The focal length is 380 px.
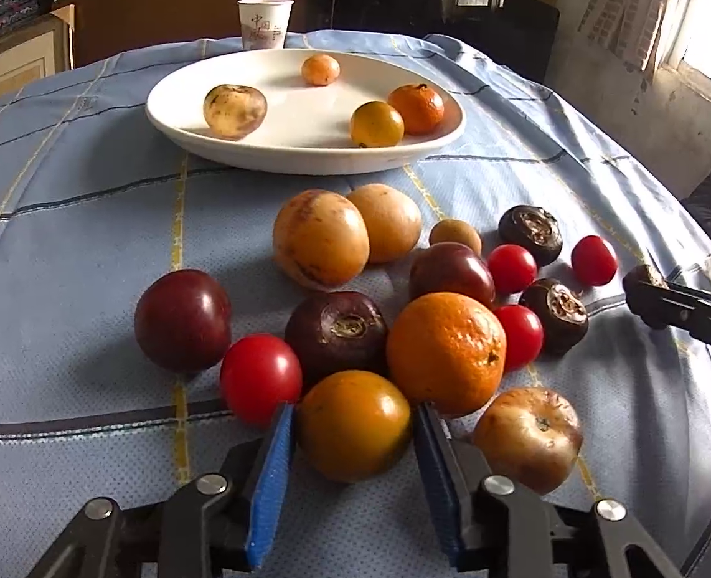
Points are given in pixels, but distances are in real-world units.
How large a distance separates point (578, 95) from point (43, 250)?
1.839 meters

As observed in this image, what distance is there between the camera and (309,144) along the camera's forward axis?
0.262 m

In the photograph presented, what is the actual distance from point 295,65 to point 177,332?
35.0cm

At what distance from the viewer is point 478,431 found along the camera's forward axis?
123mm

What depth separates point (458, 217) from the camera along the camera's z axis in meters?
0.241

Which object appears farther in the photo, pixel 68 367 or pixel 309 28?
pixel 309 28

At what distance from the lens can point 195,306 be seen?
5.07 inches

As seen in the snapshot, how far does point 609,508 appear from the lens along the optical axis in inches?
2.29

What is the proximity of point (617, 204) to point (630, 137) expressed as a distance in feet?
4.401

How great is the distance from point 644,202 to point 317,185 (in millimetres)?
347

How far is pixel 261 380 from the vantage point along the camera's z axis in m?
0.121

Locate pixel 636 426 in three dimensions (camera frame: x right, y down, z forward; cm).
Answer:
(14.6, 6.7, 14.9)

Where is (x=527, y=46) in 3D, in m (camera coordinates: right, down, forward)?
(0.711, -1.032, 1.255)

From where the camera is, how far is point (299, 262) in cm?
15.8

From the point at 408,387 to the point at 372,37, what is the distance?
64.9cm

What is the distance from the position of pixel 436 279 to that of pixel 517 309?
0.040 m

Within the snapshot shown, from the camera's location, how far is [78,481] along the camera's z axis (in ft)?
0.337

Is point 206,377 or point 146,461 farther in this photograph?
point 206,377

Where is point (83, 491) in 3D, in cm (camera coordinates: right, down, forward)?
(-10.2, 7.3, 10.1)

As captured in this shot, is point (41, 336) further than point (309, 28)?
No

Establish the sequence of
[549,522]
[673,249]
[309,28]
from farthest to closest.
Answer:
[309,28]
[673,249]
[549,522]

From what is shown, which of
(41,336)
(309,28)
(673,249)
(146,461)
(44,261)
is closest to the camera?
(146,461)

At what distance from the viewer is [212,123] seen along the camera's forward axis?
235 millimetres
